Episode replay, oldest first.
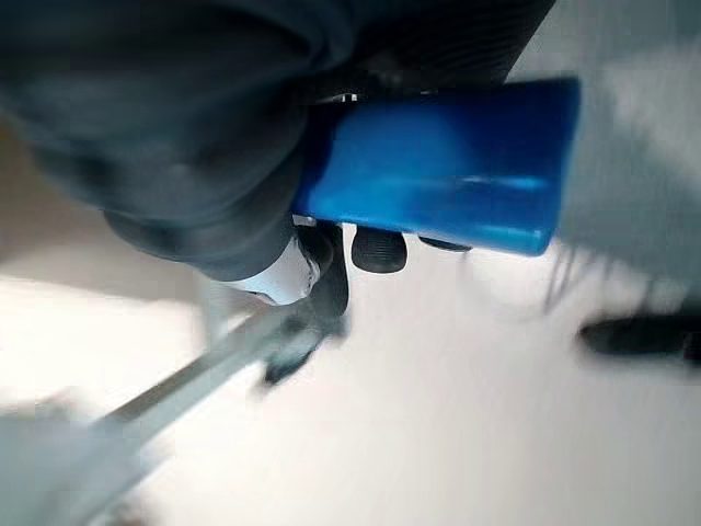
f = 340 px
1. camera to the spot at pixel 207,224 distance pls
6.6 cm.
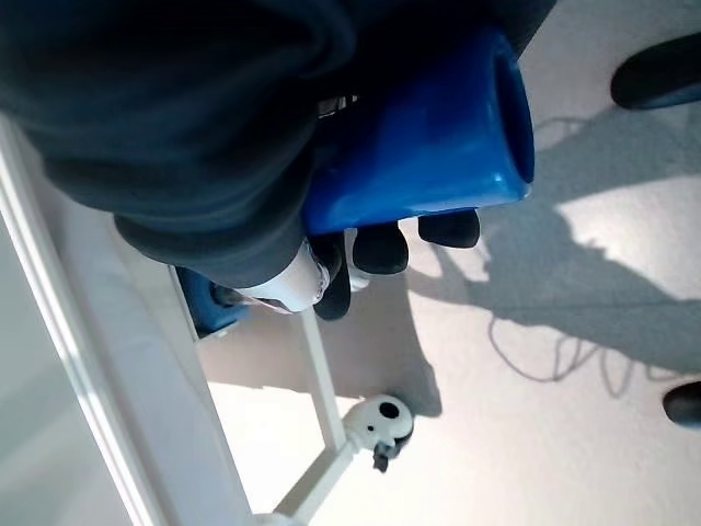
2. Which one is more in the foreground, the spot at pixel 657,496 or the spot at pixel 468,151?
The spot at pixel 468,151.
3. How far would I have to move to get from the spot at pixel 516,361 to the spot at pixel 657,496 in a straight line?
30.1 cm.
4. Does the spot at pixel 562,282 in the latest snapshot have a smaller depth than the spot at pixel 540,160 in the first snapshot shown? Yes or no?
No.
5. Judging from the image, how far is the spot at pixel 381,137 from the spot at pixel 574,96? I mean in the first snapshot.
3.6 cm.
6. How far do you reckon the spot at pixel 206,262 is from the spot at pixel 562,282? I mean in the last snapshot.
56.4 cm.
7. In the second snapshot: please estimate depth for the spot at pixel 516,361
57.7 cm.
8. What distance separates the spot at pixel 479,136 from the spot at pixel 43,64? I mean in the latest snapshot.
7.2 cm.
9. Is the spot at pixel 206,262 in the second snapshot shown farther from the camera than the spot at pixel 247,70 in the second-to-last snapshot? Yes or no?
Yes.
